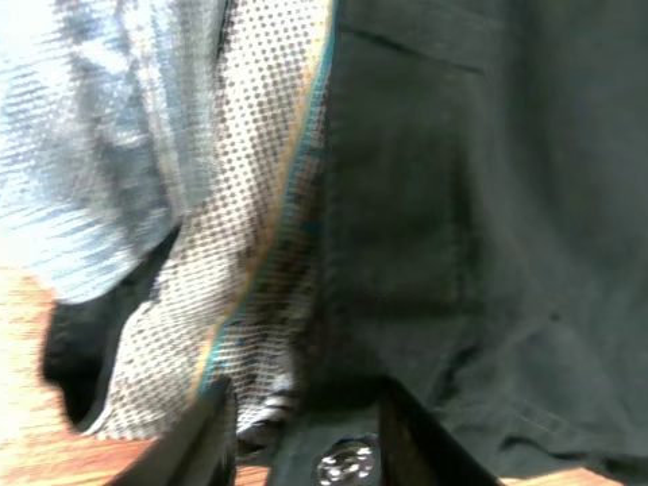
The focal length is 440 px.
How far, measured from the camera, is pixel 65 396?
9.9 cm

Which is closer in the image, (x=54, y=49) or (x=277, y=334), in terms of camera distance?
(x=54, y=49)

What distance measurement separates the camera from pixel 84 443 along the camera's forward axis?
109 mm

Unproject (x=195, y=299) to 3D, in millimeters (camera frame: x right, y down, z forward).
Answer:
(-28, 12, 95)

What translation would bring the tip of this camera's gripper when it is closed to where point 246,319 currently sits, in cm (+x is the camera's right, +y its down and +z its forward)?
(-1.5, -1.5, 1.2)

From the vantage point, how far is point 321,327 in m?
0.113

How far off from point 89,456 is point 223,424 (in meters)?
0.057

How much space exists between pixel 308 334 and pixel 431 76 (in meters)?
0.071

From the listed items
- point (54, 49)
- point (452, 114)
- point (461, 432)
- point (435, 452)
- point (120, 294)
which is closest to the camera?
point (54, 49)

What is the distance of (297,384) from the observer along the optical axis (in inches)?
4.52

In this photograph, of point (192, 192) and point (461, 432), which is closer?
point (192, 192)

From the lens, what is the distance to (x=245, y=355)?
0.111 m

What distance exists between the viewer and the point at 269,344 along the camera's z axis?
0.368ft

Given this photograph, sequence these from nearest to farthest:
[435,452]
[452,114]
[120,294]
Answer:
1. [435,452]
2. [120,294]
3. [452,114]

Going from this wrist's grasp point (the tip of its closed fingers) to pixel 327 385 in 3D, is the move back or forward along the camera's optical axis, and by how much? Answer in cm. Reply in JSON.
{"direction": "forward", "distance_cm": 2.0}

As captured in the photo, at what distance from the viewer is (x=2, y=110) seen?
0.043 meters

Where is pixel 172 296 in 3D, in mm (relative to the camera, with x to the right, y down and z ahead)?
(-33, 11, 93)

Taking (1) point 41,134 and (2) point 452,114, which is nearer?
(1) point 41,134

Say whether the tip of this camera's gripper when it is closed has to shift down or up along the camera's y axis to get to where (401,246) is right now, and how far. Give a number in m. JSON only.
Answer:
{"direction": "up", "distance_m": 0.033}

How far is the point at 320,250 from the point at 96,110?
69 millimetres

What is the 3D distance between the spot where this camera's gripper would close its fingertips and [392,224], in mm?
48

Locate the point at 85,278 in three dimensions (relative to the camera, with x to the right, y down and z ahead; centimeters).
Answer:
(-3.5, 0.5, 6.3)

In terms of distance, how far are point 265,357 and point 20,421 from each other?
59mm

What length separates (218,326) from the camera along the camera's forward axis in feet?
0.338

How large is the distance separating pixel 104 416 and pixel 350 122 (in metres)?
0.089

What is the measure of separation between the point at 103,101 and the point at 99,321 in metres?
0.063

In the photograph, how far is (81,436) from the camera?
0.108 m
